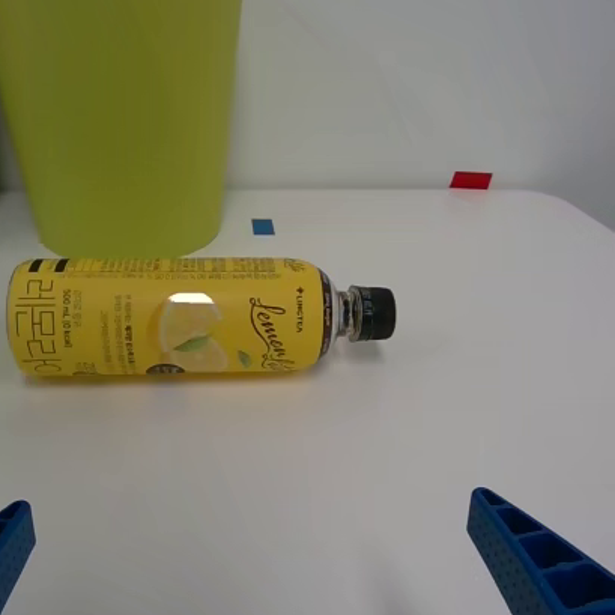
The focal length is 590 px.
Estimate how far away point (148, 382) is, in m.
0.332
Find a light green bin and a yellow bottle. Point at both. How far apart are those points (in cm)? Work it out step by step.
Light green bin: at (112, 63), depth ≈ 36.9 cm
Yellow bottle: at (200, 315), depth ≈ 30.0 cm
Gap in the image plane ≈ 17.3 cm
Depth gap = 36.9 − 30.0 = 6.9 cm
Straight-line distance = √(gap in the image plane² + depth gap²) = √(17.3² + 6.9²) = 18.6 cm
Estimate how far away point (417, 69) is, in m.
0.569
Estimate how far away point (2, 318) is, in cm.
38.5
